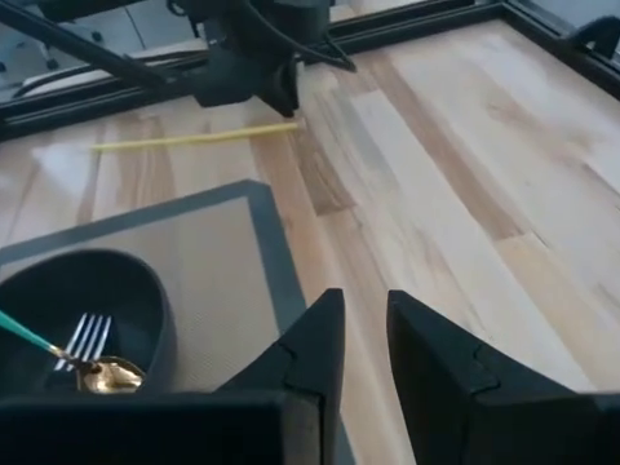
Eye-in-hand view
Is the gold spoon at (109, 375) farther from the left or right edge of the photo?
right
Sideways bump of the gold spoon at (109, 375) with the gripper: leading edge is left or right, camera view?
left
